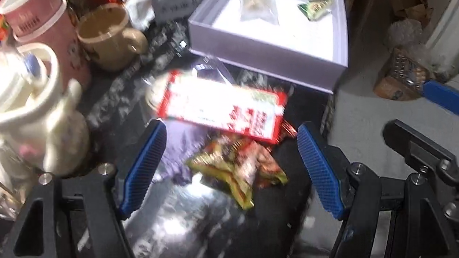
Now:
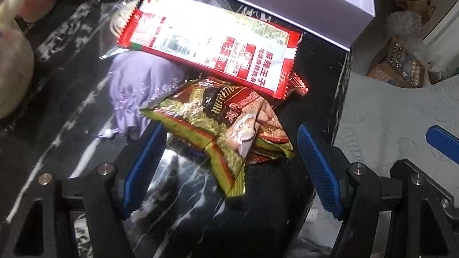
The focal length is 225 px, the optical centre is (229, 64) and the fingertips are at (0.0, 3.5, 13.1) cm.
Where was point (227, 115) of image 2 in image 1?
[238, 159]
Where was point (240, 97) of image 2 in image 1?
[245, 147]
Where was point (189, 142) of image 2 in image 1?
[216, 179]
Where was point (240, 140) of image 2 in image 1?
[248, 175]
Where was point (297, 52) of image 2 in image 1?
[287, 105]
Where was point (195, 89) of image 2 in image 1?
[216, 145]
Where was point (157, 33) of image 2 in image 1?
[184, 107]
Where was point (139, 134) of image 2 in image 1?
[182, 177]
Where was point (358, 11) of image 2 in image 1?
[333, 65]
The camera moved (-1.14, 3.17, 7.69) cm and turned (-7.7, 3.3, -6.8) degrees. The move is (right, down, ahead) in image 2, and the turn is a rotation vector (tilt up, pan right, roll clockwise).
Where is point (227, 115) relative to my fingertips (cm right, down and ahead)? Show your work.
Match in image 1: (238, 159)
Lens distortion: too large to triangulate
Depth ≈ 12.5 cm
Right of the camera = (x - centre x) · depth / focal length = (227 - 229) · 12.5 / 225 = -0.1 cm
Down from the camera = (y - centre y) · depth / focal length = (115 - 64) · 12.5 / 225 = 2.8 cm
From the fingertips = (right, down, depth) - fingertips = (-0.1, 2.8, 12.5) - (0.0, 3.5, 13.1) = (-0.1, -0.7, -0.6) cm
Between the fingers? yes
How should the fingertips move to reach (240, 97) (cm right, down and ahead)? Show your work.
Match in image 1: (245, 147)
Lens distortion: too large to triangulate
Depth ≈ 13.5 cm
Right of the camera = (x - centre x) · depth / focal length = (240 - 229) · 13.5 / 225 = 0.7 cm
Down from the camera = (y - centre y) · depth / focal length = (97 - 64) · 13.5 / 225 = 2.0 cm
From the fingertips = (right, down, depth) - fingertips = (0.7, 2.0, 13.5) - (0.0, 3.5, 13.1) = (0.7, -1.5, 0.4) cm
Between the fingers? maybe
